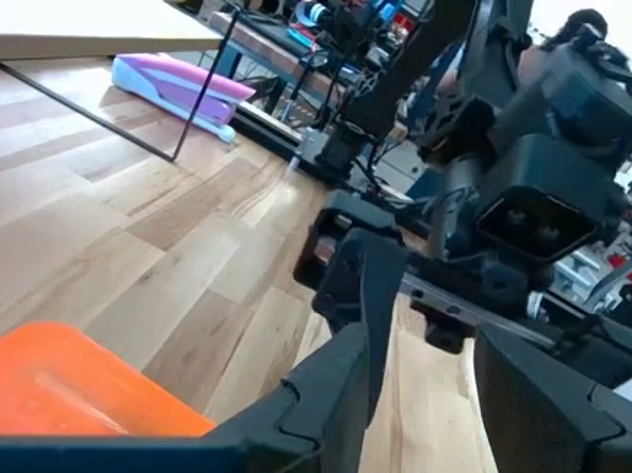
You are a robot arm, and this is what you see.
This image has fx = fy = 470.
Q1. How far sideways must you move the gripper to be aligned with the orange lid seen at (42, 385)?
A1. Left 18.1 cm.

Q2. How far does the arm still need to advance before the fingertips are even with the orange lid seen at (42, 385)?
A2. 9.9 cm.

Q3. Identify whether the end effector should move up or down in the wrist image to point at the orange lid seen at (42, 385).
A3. Down.

